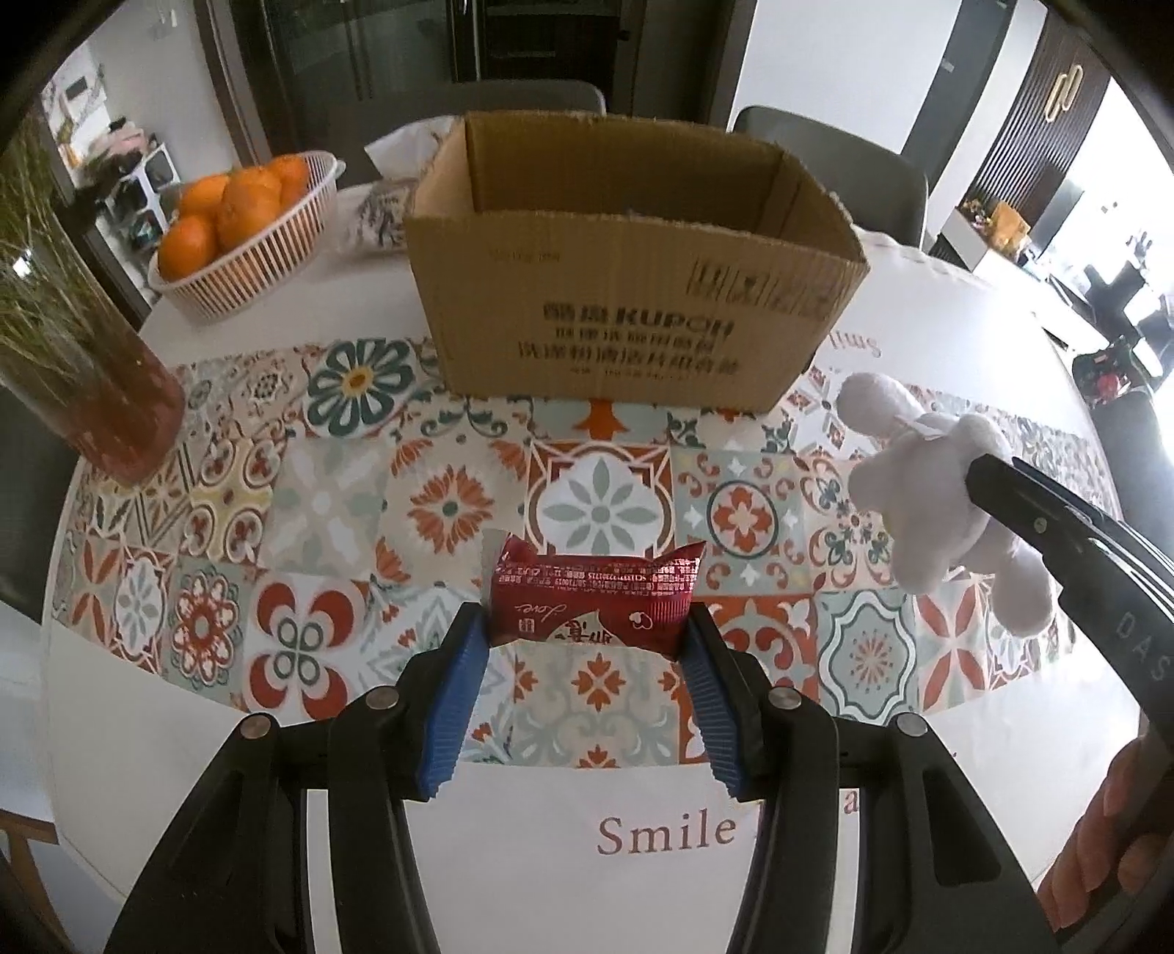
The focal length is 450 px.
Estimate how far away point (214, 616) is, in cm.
23.0
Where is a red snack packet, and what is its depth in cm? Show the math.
Location: (609, 601)
Edges: (491, 585), (690, 601)
Span in pixels = √((690 - 491)² + (601 - 585)²) = 200 px
Physical span ≈ 4.9 cm
Distance from the camera = focal length · physical span / span in pixels = 450 · 4.9 / 200 = 11.0 cm
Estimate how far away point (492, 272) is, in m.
0.20
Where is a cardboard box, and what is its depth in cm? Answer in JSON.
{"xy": [588, 256], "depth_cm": 18.5}
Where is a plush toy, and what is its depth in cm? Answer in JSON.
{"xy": [915, 481], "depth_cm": 13.0}
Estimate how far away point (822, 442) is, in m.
0.30
